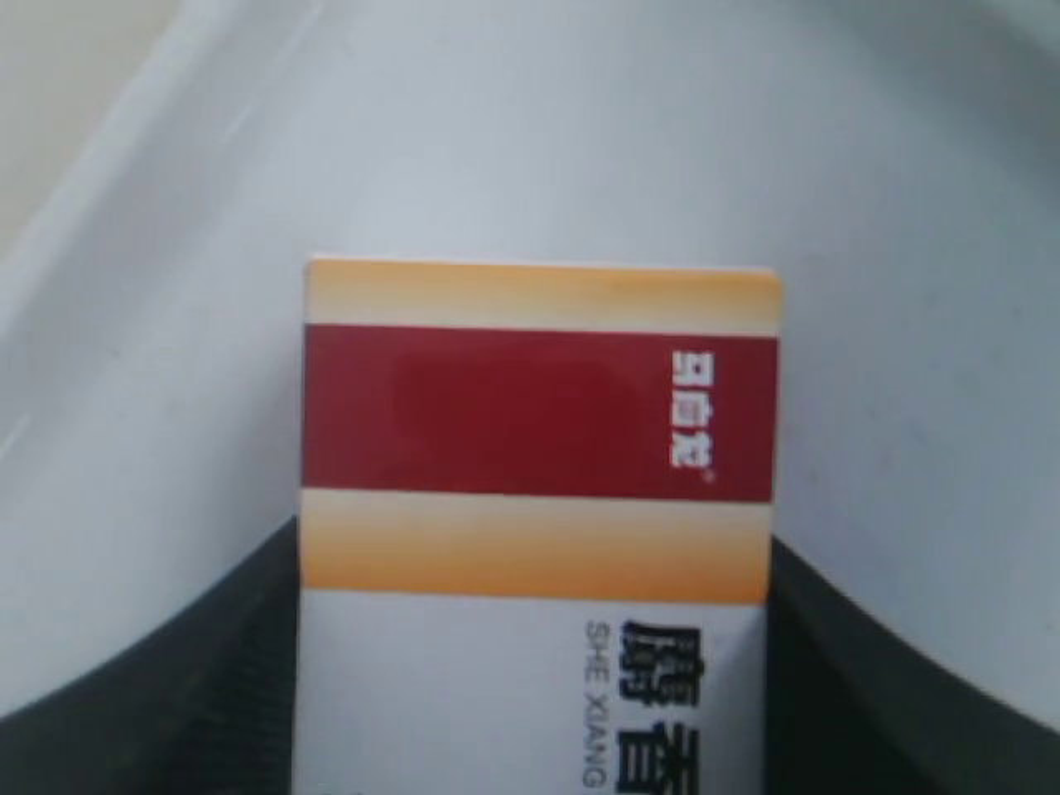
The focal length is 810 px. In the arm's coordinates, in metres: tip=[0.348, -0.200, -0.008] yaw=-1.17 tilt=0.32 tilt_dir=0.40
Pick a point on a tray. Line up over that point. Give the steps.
Tray: at (578, 134)
Spot straight below the gripper: (538, 578)
Gap right in the picture ≈ 0.007 m
Gap up in the picture ≈ 0.067 m
Picture right, in the arm's axes = (cos(yaw), sin(yaw)) = (cos(-1.17), sin(-1.17)) = (0.390, -0.921)
Picture up, in the arm's axes = (-sin(yaw), cos(yaw)) = (0.921, 0.390)
Move = gap right × picture right + gap up × picture up = 0.007 × (0.390, -0.921) + 0.067 × (0.921, 0.390) = (0.064, 0.020) m
Goal = tip + move = (0.348, -0.200) + (0.064, 0.020) = (0.412, -0.180) m
Distance to move = √(0.064² + 0.020²) = 0.067 m
Already lined up (within 0.02 m)? 0.067 ≥ 0.02, so no
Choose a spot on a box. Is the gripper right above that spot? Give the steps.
Box: at (539, 429)
Spot straight below the gripper: (538, 578)
Gap right in the picture ≈ -0.001 m
Gap up in the picture ≈ 0.024 m
Picture right, in the arm's axes = (cos(yaw), sin(yaw)) = (cos(-1.17), sin(-1.17)) = (0.390, -0.921)
Picture up, in the arm's axes = (-sin(yaw), cos(yaw)) = (0.921, 0.390)
Move = gap right × picture right + gap up × picture up = -0.001 × (0.390, -0.921) + 0.024 × (0.921, 0.390) = (0.022, 0.010) m
Goal = tip + move = (0.348, -0.200) + (0.022, 0.010) = (0.370, -0.190) m
Distance to move = √(0.022² + 0.010²) = 0.024 m
Lined up (within 0.02 m)? 0.024 ≥ 0.02, so no
